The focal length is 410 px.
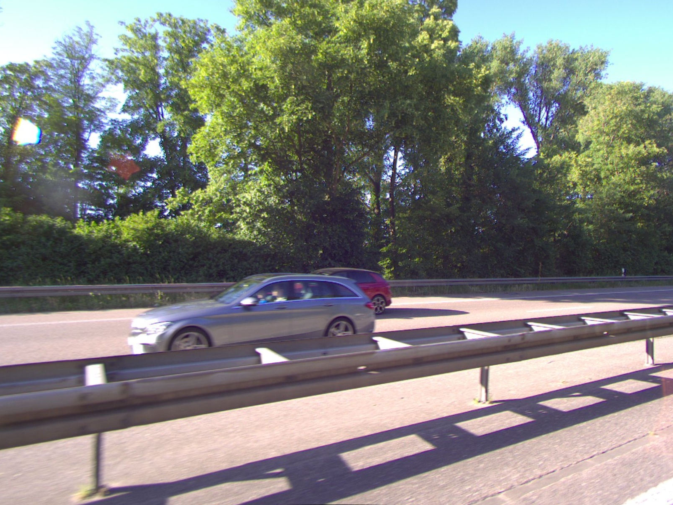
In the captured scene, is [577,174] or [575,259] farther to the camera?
[577,174]

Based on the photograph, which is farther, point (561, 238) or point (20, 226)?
point (561, 238)

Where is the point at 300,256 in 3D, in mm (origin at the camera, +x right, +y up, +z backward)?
(-1703, -163, -19946)

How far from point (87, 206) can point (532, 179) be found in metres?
30.8

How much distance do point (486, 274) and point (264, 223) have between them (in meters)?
14.7

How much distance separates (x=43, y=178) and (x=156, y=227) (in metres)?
17.8

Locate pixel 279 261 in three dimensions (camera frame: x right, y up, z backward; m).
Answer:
(-2.75, -0.45, -19.98)

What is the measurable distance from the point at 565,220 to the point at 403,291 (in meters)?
27.3

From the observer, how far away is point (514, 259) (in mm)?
27473

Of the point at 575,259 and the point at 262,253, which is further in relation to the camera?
the point at 575,259

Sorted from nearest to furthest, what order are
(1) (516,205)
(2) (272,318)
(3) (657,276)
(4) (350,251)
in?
(2) (272,318)
(4) (350,251)
(1) (516,205)
(3) (657,276)

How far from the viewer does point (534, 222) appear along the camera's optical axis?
86.1ft

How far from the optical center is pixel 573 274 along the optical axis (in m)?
27.9

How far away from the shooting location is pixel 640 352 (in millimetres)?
6914

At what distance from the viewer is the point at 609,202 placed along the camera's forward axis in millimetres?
32175

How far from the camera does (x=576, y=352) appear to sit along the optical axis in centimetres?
789

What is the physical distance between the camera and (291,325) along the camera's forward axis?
7.67 meters

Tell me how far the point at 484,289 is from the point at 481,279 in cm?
120

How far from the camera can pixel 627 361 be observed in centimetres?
672

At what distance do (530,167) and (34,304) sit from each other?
25.8 m

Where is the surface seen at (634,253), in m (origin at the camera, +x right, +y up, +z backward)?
(25.69, -0.11, -35.49)

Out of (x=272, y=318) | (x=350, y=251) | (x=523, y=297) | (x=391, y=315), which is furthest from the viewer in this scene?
(x=350, y=251)

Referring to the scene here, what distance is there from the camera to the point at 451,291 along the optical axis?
20.6 m
